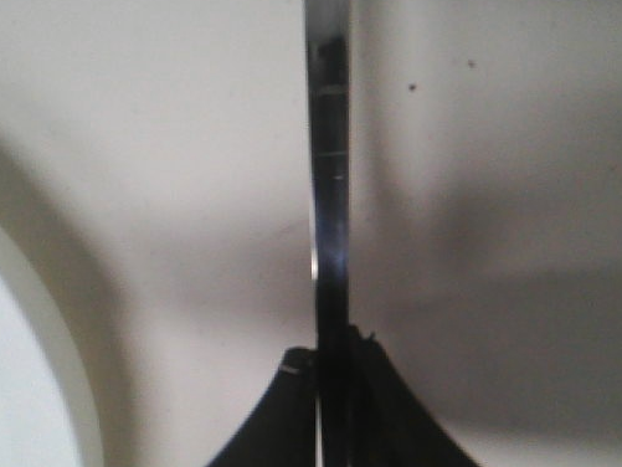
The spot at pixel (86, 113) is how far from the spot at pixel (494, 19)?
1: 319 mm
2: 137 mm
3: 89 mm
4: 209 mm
3
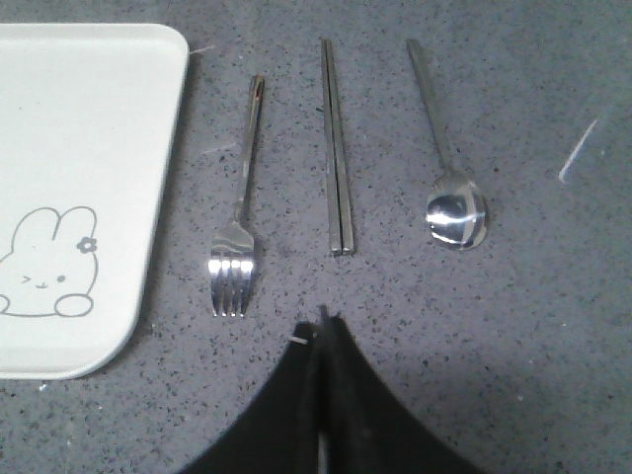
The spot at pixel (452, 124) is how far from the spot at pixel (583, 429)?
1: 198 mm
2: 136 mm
1
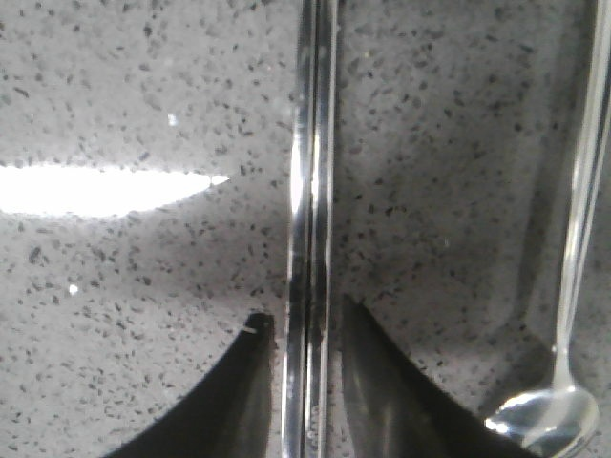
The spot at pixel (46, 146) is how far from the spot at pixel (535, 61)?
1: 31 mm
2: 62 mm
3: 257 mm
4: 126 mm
4
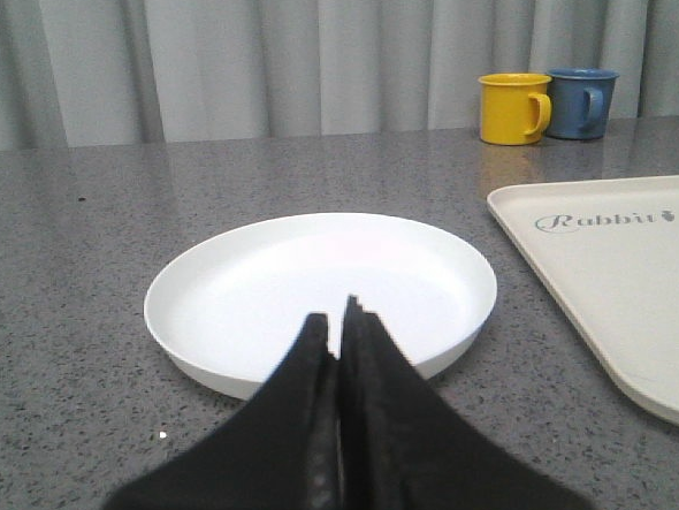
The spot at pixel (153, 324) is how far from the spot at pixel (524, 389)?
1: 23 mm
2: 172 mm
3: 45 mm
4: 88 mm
2
